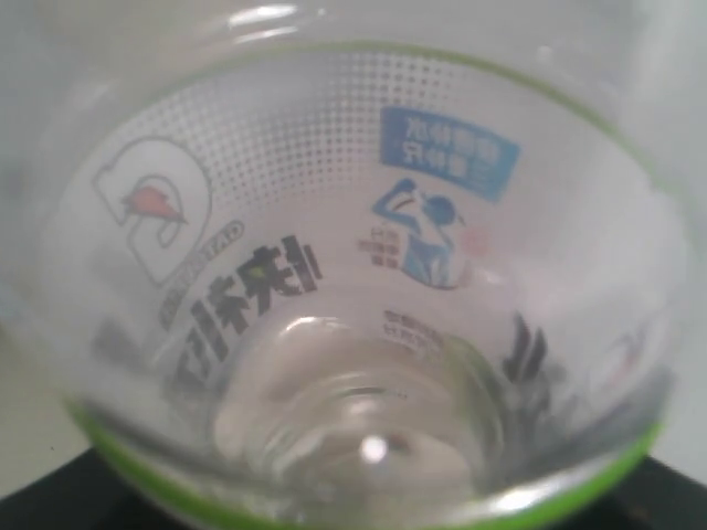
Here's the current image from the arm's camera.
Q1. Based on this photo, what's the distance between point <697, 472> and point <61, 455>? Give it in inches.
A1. 9.9

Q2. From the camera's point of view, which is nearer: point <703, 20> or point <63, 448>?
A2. point <63, 448>

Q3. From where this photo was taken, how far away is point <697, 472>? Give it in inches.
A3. 9.5

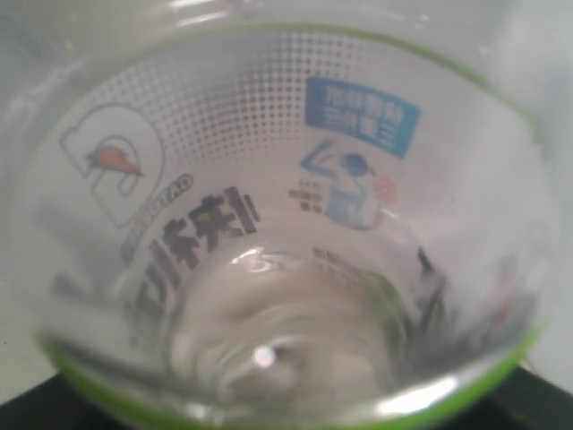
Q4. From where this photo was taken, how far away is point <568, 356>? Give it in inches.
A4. 9.5

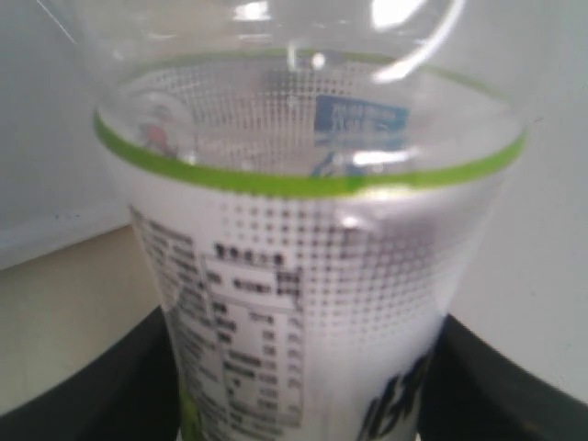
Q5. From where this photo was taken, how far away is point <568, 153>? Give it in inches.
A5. 9.7

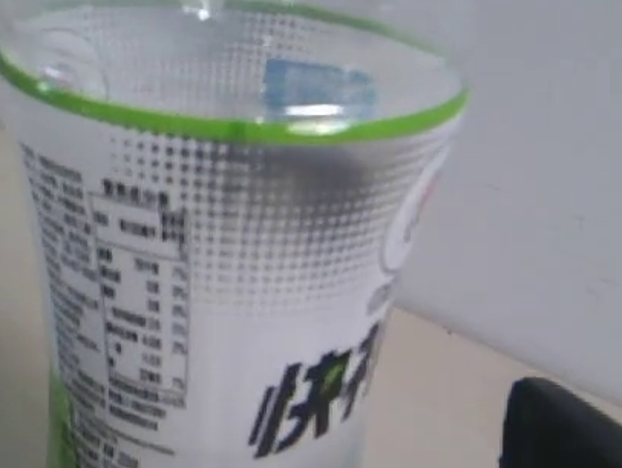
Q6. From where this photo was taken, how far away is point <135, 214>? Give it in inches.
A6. 3.5

